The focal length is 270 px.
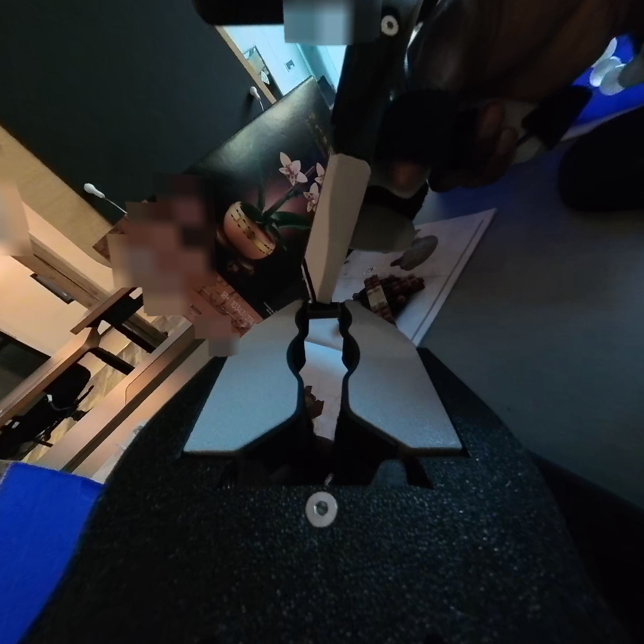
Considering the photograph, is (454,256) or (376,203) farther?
(454,256)

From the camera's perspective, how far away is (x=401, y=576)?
4.2 cm

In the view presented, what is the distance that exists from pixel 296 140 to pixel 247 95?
166 mm

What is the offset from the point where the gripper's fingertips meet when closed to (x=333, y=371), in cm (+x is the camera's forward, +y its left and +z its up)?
(9.0, -1.0, -5.2)

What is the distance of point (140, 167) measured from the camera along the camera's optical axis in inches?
13.28

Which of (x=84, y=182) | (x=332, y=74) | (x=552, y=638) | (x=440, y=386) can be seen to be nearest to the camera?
(x=552, y=638)

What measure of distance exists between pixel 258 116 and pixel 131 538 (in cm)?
34.6

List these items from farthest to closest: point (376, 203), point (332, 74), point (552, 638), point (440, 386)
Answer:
point (332, 74) → point (376, 203) → point (440, 386) → point (552, 638)

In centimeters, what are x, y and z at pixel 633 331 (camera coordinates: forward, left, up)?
(13.8, -15.9, -0.5)

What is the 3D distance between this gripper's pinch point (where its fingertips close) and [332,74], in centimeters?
551.4

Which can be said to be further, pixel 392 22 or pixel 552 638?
pixel 392 22

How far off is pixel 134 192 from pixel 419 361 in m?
0.401

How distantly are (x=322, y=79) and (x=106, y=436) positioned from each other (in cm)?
358.3

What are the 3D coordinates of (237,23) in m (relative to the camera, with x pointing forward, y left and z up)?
(0.138, 0.043, 0.152)

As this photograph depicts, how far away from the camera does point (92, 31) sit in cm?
31.5

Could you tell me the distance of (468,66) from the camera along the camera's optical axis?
0.105 metres

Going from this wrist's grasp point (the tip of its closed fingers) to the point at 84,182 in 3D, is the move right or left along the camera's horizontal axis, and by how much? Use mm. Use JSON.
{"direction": "left", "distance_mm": 277}

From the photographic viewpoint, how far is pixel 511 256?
0.714 feet

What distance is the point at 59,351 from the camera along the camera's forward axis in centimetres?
174.8

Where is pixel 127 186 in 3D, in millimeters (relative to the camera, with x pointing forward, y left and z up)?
(332, 239, 166)

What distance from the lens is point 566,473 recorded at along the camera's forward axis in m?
0.106

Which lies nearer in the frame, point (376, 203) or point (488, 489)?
point (488, 489)

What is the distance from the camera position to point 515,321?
0.582ft

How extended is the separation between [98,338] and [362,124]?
2.165 m

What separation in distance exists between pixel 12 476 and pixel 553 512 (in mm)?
290

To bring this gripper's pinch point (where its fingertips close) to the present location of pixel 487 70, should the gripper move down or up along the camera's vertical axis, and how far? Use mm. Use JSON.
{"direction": "up", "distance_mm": 92}

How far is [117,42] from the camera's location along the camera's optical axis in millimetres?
325
